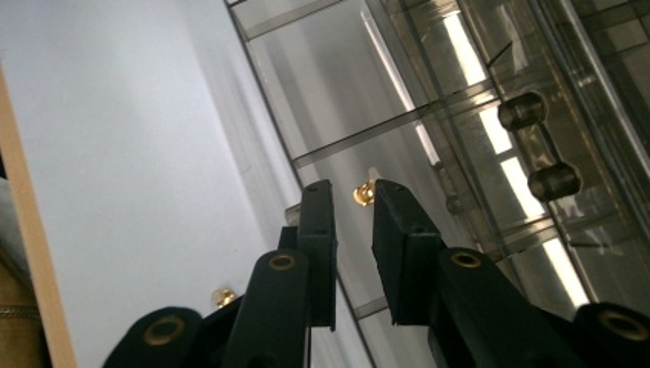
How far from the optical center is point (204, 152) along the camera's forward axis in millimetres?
192

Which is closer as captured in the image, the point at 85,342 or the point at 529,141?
the point at 529,141

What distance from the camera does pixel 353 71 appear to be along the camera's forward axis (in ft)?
0.663

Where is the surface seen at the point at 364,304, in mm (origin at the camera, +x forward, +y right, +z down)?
(183, 22, 66)

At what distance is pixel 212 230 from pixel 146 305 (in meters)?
0.053

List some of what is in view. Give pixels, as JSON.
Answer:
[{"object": "gold stud", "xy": [364, 192]}]

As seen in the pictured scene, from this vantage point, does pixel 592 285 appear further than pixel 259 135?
No

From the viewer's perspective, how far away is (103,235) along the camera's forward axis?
0.185m

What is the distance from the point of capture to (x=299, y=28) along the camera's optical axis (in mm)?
205

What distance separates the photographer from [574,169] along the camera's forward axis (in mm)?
103

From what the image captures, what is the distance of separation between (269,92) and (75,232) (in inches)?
5.28

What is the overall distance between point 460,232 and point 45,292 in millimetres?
233

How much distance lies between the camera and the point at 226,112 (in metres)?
0.196

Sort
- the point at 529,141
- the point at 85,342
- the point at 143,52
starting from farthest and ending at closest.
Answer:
the point at 143,52, the point at 85,342, the point at 529,141

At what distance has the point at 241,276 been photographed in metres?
0.183

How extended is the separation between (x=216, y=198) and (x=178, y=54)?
0.092m

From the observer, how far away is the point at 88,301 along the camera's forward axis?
0.179 metres

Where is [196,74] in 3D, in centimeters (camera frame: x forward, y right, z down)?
(19.9, -7.6, -6.6)
